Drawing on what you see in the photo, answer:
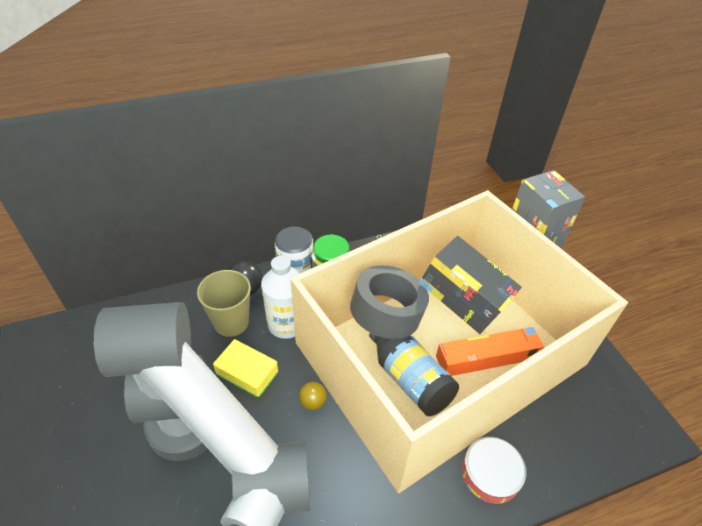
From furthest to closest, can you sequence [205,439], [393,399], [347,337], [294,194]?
[294,194] > [347,337] > [393,399] > [205,439]

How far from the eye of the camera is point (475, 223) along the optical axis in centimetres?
96.9

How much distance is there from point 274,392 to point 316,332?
14.3 centimetres

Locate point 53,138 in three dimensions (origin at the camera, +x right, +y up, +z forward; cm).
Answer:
(-59.1, 24.8, 103.9)

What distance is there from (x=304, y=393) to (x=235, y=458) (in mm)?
194

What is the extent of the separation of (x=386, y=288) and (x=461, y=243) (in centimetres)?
14.2

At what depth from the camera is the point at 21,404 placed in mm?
816

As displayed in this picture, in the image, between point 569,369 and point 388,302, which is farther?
point 388,302

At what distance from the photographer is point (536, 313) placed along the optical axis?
94.0 cm

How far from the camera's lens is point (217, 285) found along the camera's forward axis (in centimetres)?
90.5

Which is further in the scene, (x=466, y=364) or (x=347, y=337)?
(x=347, y=337)

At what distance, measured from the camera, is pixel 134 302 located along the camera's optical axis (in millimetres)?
959

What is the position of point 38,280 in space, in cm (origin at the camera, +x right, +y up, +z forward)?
(-123.7, -7.1, 207.3)

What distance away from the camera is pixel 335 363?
755 mm

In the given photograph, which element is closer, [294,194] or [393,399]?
[393,399]

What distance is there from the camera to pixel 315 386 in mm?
806

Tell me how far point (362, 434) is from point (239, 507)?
228 mm

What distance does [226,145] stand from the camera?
3.896 ft

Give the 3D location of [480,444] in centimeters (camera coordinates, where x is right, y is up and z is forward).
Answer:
(18.7, -26.3, 75.6)

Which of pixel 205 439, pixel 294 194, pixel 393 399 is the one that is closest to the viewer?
pixel 205 439

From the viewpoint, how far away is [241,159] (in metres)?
1.229

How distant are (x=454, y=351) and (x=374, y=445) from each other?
0.685 feet

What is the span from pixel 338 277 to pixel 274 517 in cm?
36.1
